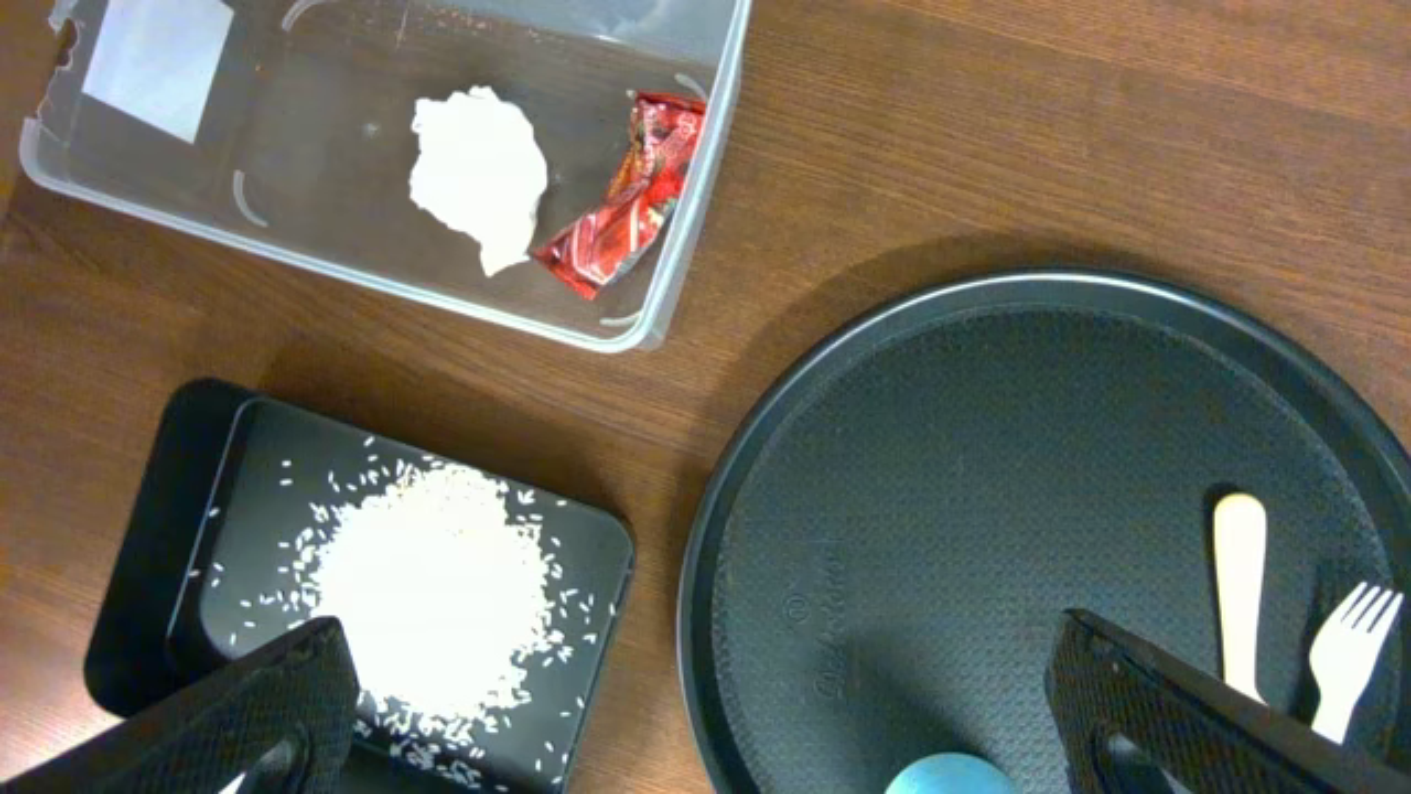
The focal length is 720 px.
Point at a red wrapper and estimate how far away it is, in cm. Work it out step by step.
Position in the image: (589, 254)
Endpoints: (568, 284), (690, 100)
Span in pixels = √((690 - 568)² + (284 - 100)²) = 221 px
True span ≈ 11.6 cm
Depth = focal length × true span / span in pixels = 720 × 11.6 / 221 = 37.8 cm
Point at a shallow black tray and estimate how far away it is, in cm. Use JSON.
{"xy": [977, 470], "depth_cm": 37.2}
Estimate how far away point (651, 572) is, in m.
0.391
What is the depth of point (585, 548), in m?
0.390
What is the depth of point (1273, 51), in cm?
37.2
